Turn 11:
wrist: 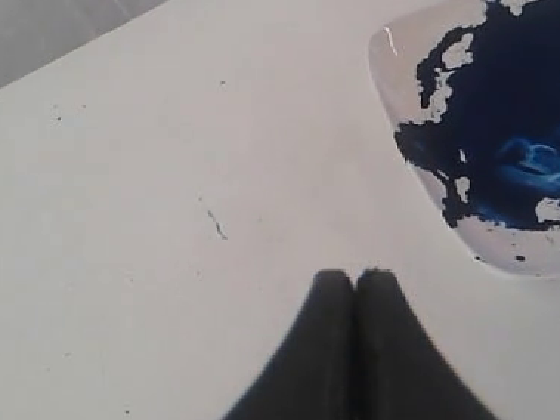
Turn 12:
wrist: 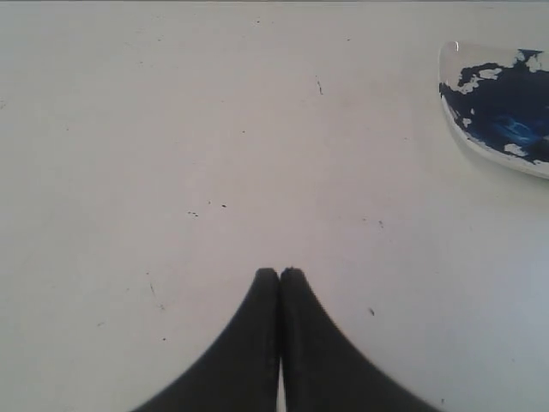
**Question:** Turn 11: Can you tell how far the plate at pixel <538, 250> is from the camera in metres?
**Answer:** It's about 0.380 m away.

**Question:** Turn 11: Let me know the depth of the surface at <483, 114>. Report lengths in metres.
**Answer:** The depth is 0.453 m.

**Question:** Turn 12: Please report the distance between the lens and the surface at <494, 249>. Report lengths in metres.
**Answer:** The surface at <494, 249> sits about 0.313 m away.

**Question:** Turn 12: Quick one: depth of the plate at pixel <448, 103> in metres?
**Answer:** It's about 0.431 m away.

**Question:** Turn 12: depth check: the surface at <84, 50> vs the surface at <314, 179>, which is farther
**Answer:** The farther one is the surface at <84, 50>.

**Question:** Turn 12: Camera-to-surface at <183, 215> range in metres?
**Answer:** Depth: 0.330 m.

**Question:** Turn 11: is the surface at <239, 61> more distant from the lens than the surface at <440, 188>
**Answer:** yes

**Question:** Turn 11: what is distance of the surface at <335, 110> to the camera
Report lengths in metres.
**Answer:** I'd estimate 0.503 m.

